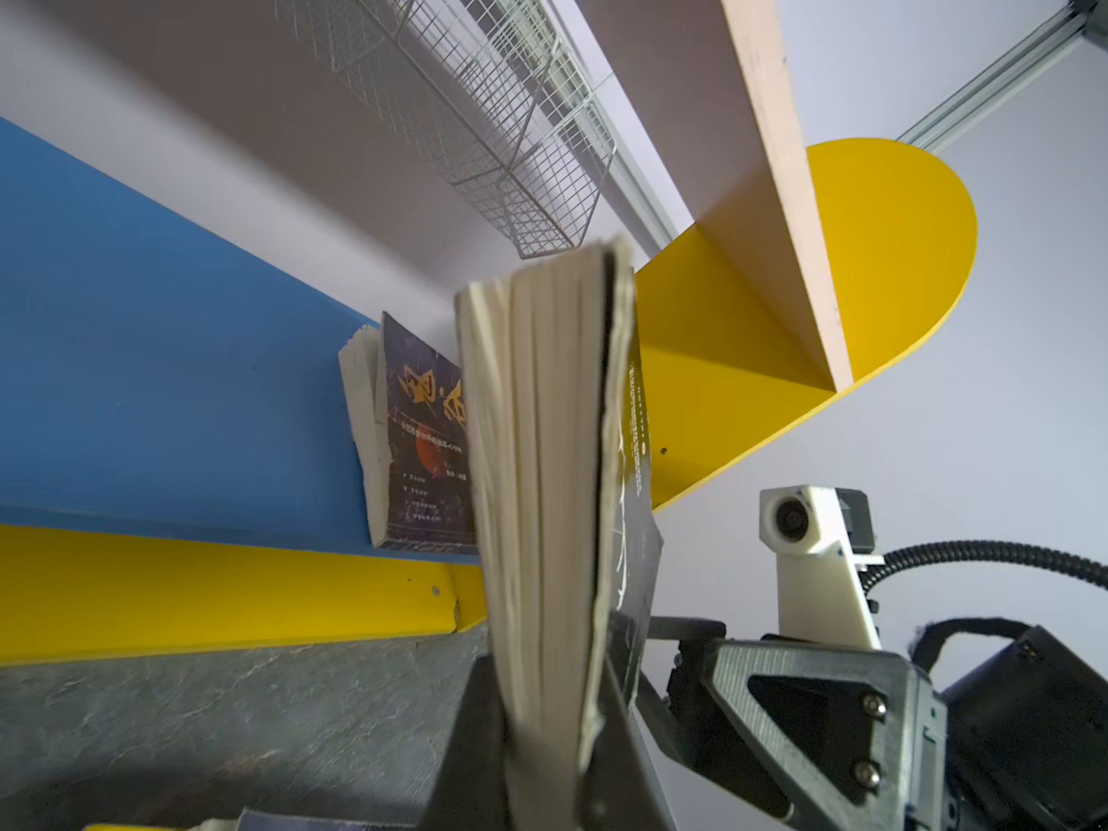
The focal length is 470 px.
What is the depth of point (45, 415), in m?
0.18
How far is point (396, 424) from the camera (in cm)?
30.2
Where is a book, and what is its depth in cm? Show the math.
Position in the image: (401, 383)
Endpoints: (391, 317), (433, 551)
Size in the image = √((433 - 391)² + (551 - 317)²) = 238 px
Physical size ≈ 15.1 cm
Depth = focal length × physical size / size in the image = 470 × 15.1 / 238 = 29.8 cm
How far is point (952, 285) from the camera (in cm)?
31.6
